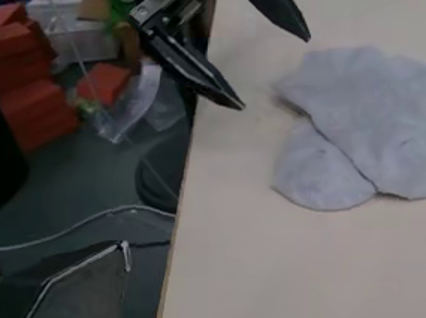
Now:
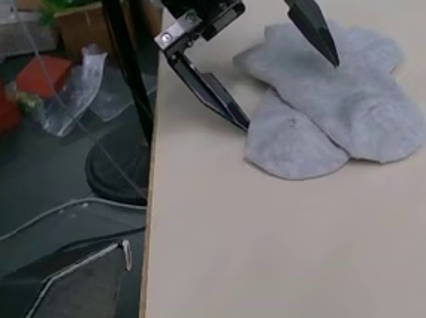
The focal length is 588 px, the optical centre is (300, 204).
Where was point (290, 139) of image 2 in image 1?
[319, 169]
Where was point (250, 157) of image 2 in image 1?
[276, 185]
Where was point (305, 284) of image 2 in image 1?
out of view
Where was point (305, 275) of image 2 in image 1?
[319, 310]
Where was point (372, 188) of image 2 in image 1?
[397, 225]
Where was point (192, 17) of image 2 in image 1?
moved
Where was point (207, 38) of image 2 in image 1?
moved
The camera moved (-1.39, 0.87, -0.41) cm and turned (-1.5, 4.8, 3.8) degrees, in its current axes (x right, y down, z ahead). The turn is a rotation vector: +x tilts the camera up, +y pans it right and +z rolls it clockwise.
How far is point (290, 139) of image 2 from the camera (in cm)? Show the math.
Same point in image 1: (319, 169)
Lens distortion: small
Without the rotation = (319, 169) rotated by (1.5, -4.8, -3.8) degrees = (267, 154)
Shift in x = 267 − 290 = -23 px
Pixels from centre = 267 − 300 = -33 px
Depth = (focal length × move right − pixels from centre × move ahead) / shift = (588 × (-1.39) − (-33) × (-0.41)) / (-23) = (-817.32 − 13.53) / (-23) = -830.85 / (-23) = 36.1 cm
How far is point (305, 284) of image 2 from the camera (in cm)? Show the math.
Same point in image 1: out of view, so can't triangulate
Depth ≈ 28.2 cm
